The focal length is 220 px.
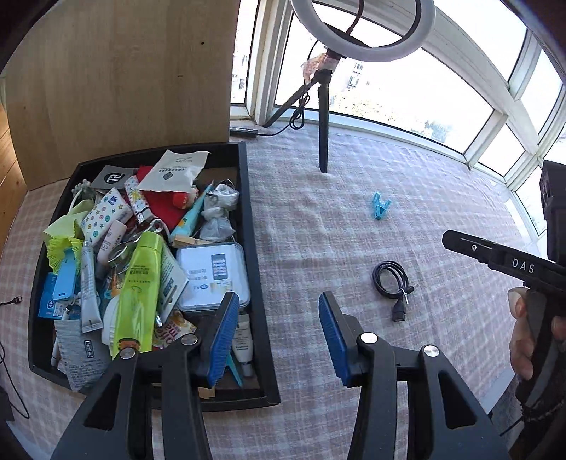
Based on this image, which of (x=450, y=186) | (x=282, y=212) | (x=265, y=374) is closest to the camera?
(x=265, y=374)

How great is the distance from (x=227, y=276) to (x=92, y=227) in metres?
0.190

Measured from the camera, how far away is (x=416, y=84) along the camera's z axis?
1.339 feet

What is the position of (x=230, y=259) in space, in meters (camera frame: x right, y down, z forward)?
(-0.048, 0.019, 0.209)

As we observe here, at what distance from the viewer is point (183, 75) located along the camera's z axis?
0.780ft

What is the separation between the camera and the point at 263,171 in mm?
355

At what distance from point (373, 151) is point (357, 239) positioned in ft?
0.922

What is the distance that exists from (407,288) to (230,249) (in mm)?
246

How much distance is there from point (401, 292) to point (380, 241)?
0.090 metres

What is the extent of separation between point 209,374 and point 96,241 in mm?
237

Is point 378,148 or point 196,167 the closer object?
point 196,167

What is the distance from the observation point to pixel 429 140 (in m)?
0.577

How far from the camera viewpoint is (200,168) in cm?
25.7

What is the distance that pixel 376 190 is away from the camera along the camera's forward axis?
1.263 feet

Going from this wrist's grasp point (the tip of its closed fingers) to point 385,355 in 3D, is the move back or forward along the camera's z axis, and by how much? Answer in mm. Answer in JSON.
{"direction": "back", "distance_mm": 66}

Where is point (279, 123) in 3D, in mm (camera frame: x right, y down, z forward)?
(0, -267, 449)

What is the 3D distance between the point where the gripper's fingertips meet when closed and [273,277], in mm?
132

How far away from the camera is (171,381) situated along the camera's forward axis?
5.2 centimetres

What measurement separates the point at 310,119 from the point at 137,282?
1.605 ft

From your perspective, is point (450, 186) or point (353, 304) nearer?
point (353, 304)

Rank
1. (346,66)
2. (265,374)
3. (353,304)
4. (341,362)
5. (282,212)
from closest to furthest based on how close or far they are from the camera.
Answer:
(341,362)
(265,374)
(353,304)
(282,212)
(346,66)

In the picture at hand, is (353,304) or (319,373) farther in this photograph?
(353,304)

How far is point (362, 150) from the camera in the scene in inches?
17.90

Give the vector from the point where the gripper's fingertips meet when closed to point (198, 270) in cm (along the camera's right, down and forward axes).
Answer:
(-7.6, -0.6, 6.3)

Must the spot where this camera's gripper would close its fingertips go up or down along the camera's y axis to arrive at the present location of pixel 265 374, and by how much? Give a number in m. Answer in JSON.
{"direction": "down", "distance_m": 0.082}

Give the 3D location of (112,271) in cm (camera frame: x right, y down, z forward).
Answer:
(-18.7, 3.6, 18.9)

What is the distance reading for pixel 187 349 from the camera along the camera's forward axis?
69 millimetres
